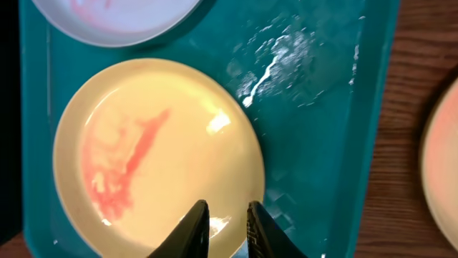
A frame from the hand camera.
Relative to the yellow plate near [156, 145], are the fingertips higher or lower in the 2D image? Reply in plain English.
The fingertips are lower in the 2D image.
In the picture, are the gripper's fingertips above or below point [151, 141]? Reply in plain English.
In the picture, the gripper's fingertips are below point [151, 141].
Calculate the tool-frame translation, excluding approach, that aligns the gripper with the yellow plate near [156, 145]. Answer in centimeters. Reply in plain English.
The alignment correction needed for the yellow plate near [156, 145] in gripper coordinates is 6.4 centimeters to the left and 2.9 centimeters down.
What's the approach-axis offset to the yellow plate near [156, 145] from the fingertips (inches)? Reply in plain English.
The approach-axis offset between the TCP and the yellow plate near [156, 145] is 4.3 inches.
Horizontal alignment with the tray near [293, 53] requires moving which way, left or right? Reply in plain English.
The tray near [293, 53] lies to the gripper's right.
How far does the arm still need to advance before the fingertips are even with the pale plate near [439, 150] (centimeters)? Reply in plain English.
The approach-axis offset between the TCP and the pale plate near [439, 150] is 6.5 centimeters.
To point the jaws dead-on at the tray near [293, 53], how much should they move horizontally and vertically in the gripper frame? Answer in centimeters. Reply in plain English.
The in-plane displacement from the gripper axis to the tray near [293, 53] amounts to 5.1 centimeters to the right and 4.9 centimeters up.
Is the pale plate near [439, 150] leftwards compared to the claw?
no
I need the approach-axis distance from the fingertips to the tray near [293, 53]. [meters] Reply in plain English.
The forward offset of the tray near [293, 53] from the gripper's fingertips along the gripper's axis is 0.116 meters.
